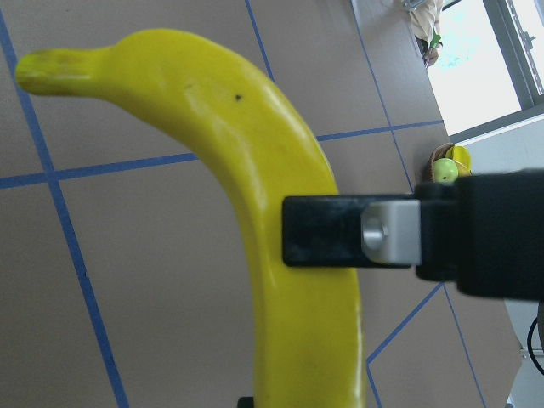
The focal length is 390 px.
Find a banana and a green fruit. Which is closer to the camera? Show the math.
Banana: pixel (189, 87), depth ≈ 14.2 cm
Green fruit: pixel (446, 172), depth ≈ 101.4 cm
Compare the depths: 14.2 < 101.4
Closer to the camera: banana
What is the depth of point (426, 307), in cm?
87.8
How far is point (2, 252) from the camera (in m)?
0.344
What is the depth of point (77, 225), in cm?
39.5
